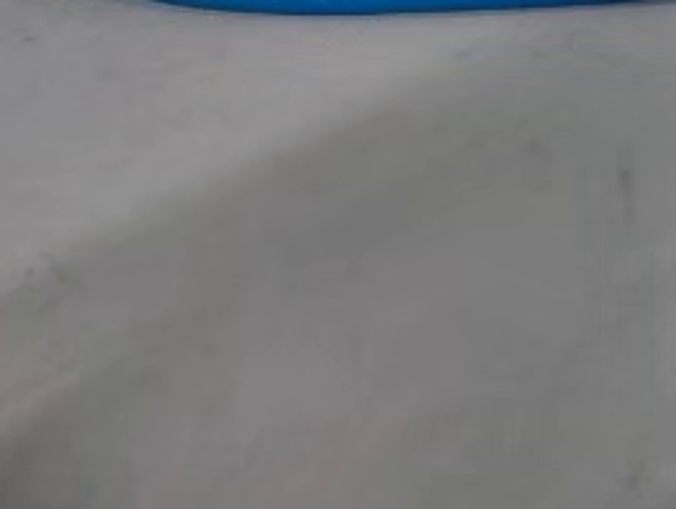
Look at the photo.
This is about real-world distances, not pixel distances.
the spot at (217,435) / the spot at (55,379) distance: 2.2 centimeters
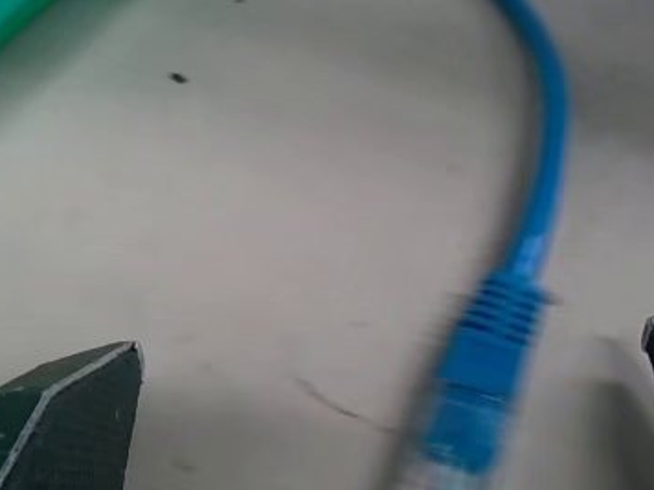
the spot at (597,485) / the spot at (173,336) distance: 6.5 centimeters
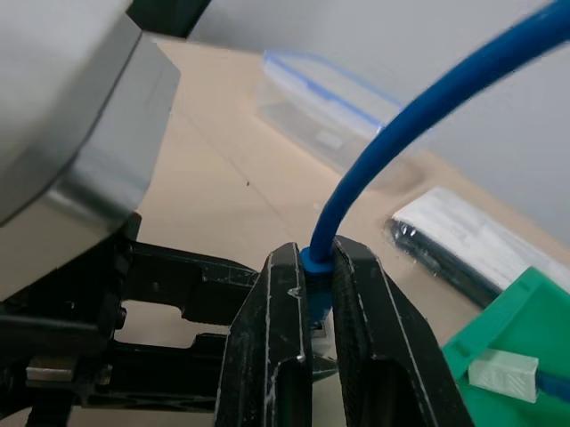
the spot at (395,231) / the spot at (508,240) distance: 17.5 centimeters
